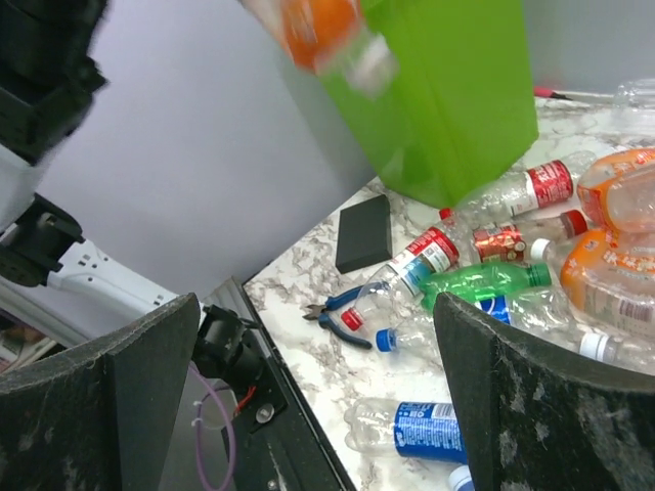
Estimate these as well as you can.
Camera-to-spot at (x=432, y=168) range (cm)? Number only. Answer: 61.8
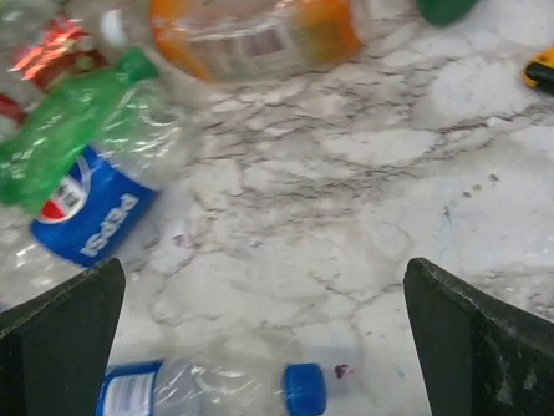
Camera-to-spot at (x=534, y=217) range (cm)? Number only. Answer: 29.0
